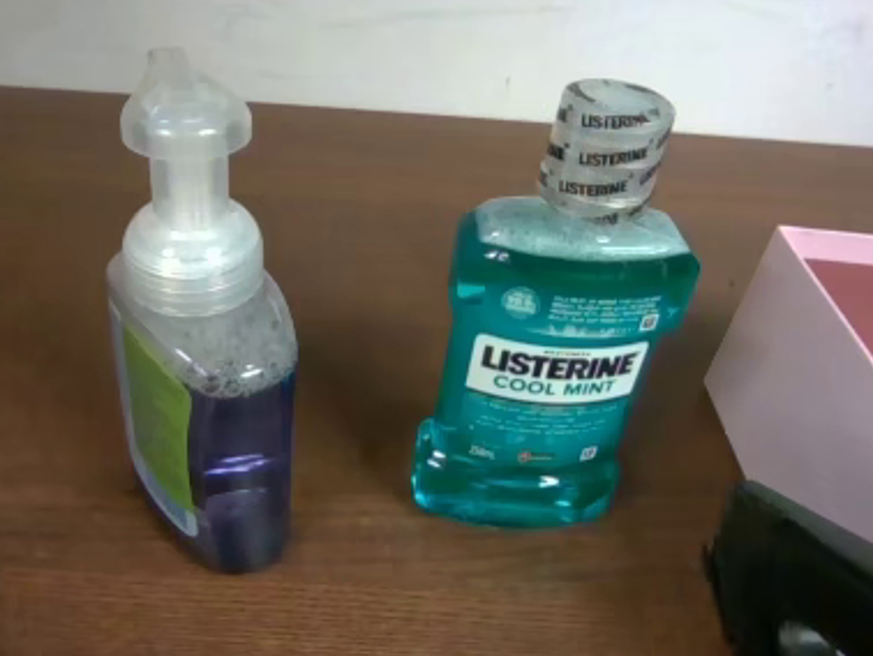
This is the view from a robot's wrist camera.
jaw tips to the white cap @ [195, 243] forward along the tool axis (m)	0.12
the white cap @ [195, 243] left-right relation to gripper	left
